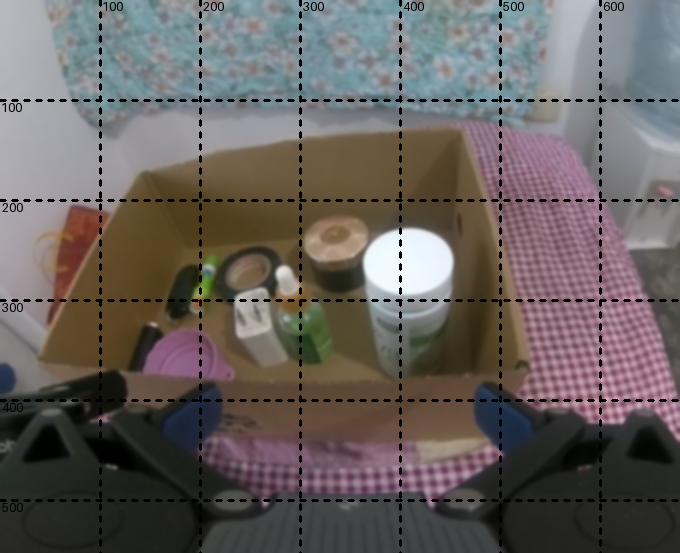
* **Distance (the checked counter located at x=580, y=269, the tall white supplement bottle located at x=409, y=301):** 23.0 centimeters.
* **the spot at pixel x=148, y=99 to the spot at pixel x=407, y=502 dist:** 111.3 centimeters.
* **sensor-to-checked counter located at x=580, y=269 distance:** 32.6 centimeters.
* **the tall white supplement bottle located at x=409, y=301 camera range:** 20.2 centimeters.
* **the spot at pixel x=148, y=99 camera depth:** 89.2 centimeters.
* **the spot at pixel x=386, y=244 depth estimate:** 21.2 centimeters.
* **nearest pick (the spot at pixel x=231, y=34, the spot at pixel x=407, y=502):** The spot at pixel x=407, y=502.
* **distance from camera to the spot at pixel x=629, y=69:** 68.9 centimeters.
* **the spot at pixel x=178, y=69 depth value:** 82.5 centimeters.
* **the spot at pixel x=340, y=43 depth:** 78.1 centimeters.
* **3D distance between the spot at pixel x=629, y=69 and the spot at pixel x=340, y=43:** 73.1 centimeters.
